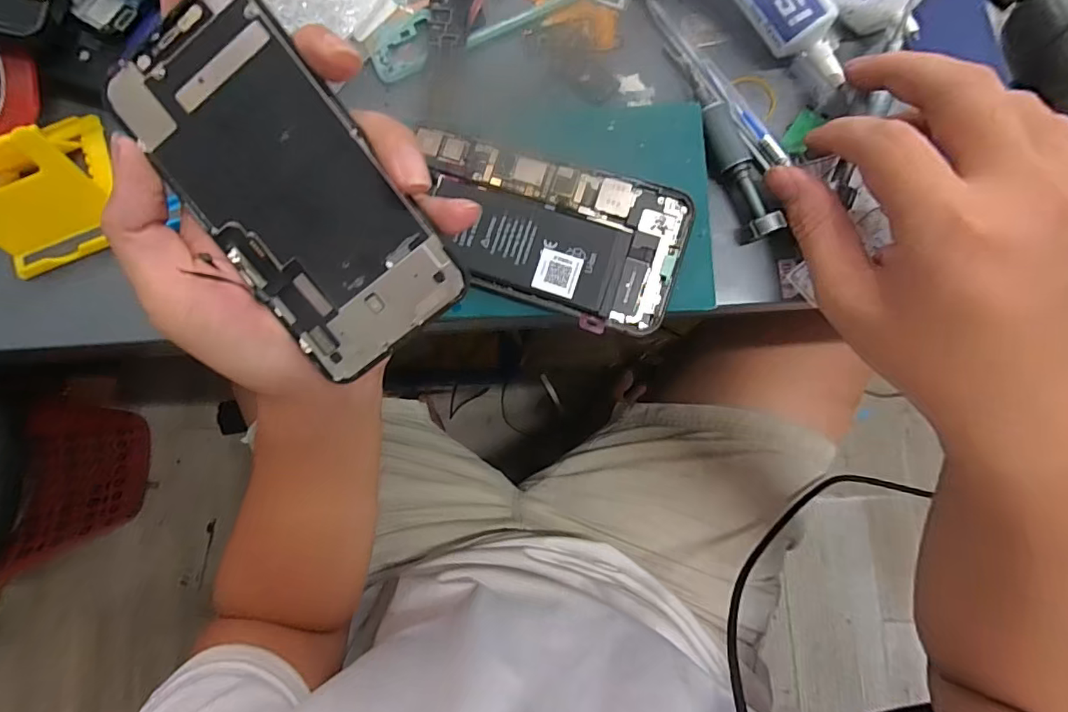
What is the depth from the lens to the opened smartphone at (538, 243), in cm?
25.2
